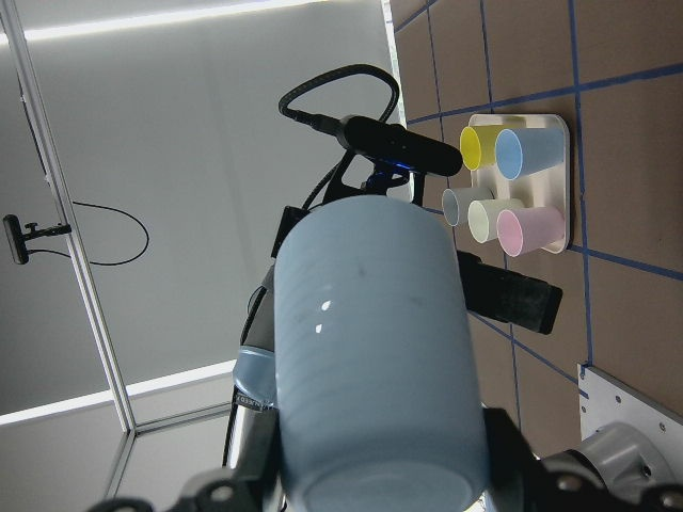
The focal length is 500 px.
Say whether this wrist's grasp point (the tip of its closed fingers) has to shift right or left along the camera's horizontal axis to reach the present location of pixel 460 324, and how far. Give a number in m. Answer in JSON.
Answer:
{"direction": "right", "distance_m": 0.023}

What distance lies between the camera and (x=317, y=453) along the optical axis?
0.120 meters

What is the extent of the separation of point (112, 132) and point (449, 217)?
1.145 metres

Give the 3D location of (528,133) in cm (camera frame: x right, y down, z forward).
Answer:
(27.2, -18.0, 73.1)

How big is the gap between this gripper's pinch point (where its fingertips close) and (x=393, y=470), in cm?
4.2

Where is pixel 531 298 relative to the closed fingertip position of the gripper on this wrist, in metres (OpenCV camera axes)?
(0.081, -0.037, 0.085)

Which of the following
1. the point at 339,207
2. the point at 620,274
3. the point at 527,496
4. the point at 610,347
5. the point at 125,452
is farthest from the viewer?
the point at 125,452

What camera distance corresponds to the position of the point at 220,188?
5.486ft

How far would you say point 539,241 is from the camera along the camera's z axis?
0.775 metres

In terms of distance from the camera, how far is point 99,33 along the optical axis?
1517 millimetres

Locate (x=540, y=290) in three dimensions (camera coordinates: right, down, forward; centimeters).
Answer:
(9.6, 1.7, 24.1)

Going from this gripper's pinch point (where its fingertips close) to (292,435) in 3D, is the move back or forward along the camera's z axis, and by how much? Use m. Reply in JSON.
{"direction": "back", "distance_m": 0.032}

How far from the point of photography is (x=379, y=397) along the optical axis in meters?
0.121

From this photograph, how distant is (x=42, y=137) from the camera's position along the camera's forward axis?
120.0 centimetres

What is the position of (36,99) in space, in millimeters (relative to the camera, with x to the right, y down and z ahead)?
(-737, -376, 1186)

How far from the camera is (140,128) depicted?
1.593 m

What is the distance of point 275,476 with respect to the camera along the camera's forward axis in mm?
131

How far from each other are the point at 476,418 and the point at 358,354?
35mm

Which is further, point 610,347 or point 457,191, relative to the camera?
point 457,191

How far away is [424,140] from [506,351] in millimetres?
843

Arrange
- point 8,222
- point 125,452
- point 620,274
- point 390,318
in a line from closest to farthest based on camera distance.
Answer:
point 390,318, point 620,274, point 8,222, point 125,452

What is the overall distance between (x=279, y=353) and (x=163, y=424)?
5.306 ft

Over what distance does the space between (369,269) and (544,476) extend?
0.225 feet

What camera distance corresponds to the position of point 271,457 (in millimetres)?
129

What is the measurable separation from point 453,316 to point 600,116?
2.106 ft

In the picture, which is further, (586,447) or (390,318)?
(586,447)

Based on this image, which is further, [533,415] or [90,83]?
[90,83]
